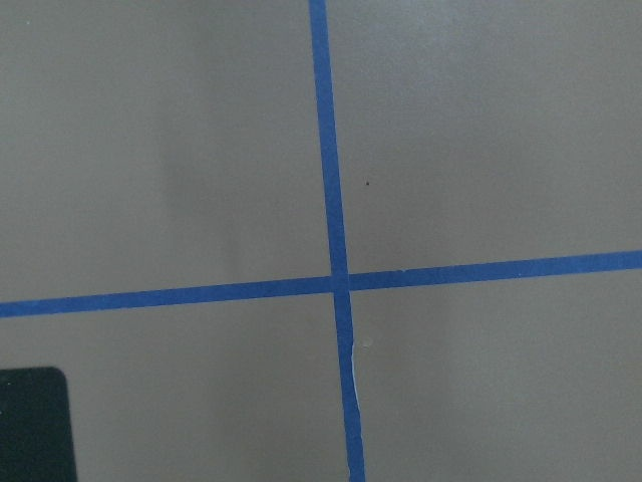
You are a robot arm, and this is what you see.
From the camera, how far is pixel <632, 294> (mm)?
About 258 millimetres
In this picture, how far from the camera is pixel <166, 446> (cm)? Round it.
About 29 centimetres
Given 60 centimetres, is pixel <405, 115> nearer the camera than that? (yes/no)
Yes
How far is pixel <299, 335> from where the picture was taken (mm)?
About 281 millimetres
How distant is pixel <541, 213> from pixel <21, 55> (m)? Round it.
About 0.33 metres
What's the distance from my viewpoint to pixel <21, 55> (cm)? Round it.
About 30 centimetres
